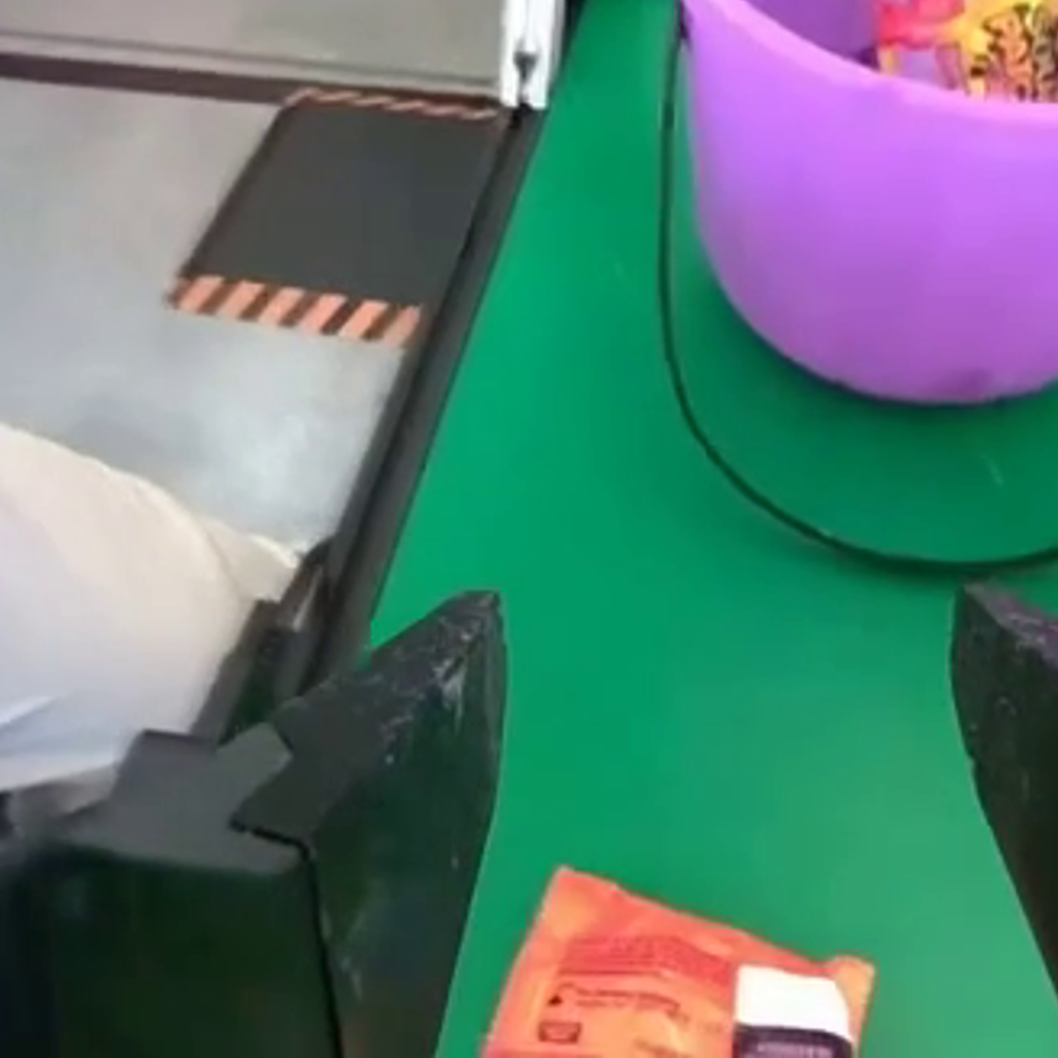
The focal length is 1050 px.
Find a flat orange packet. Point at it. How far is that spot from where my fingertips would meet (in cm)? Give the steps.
Where the fingertips would meet: at (725, 649), depth ≈ 10.9 cm
Flat orange packet: at (675, 978), depth ≈ 22.8 cm
Ahead = object depth − fingertip depth = 22.8 − 10.9 = 11.9 cm
Right of the fingertips ≈ 0.1 cm
Down from the fingertips ≈ 9.2 cm
Total distance = √(ahead² + right² + down²) = √(11.9² + 0.1² + 9.2²) = 15.0 cm
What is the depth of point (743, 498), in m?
0.328
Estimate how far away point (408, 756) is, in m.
0.074
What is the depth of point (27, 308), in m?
1.492
